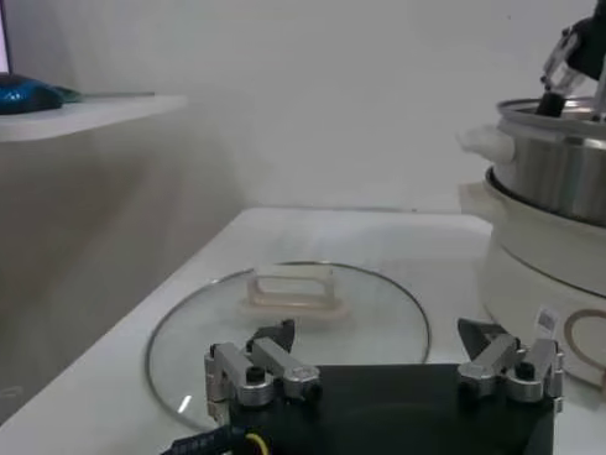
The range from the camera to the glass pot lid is 40.7 centimeters.
